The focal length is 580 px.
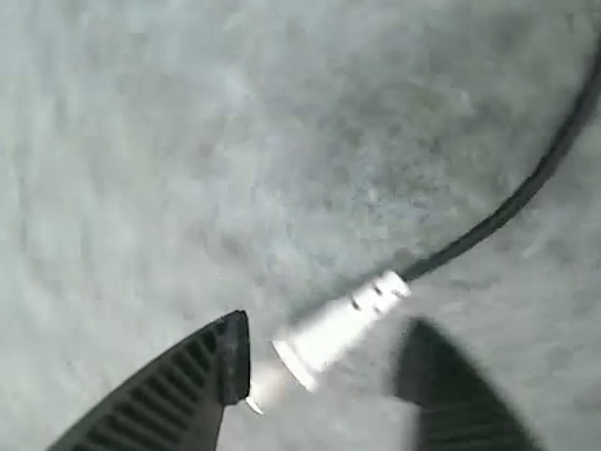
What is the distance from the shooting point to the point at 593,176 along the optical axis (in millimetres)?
160

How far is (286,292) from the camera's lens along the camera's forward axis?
173mm

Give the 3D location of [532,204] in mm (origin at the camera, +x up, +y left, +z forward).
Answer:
(6, -65, 163)

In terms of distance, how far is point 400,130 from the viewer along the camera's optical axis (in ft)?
0.545

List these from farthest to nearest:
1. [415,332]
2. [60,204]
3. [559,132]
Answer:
[60,204] > [559,132] > [415,332]

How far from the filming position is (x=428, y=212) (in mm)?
167

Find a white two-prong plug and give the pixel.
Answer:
[318,344]

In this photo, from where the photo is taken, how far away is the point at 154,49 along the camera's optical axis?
17.4cm

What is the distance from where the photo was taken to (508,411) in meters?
0.100

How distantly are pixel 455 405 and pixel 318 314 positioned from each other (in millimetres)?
76

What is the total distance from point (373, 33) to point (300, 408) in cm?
11.2

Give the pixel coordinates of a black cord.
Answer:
[542, 176]

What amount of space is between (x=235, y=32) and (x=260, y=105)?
0.074ft

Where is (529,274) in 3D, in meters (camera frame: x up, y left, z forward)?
(-0.014, -0.065, 0.164)

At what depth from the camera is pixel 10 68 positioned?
181 mm

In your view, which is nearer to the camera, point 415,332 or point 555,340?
point 415,332

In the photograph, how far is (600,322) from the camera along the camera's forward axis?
0.163m

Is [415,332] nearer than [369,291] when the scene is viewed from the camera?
Yes

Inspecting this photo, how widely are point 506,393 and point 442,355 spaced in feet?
0.215
